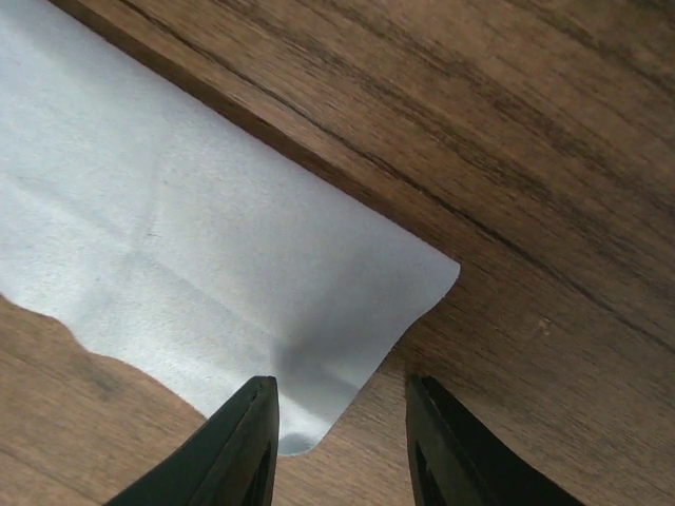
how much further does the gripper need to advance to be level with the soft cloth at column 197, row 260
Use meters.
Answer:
0.014 meters
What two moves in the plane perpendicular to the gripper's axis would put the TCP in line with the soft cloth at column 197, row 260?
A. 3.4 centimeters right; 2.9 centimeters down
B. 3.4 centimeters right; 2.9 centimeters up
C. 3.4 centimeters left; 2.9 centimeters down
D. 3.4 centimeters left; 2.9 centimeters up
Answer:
D
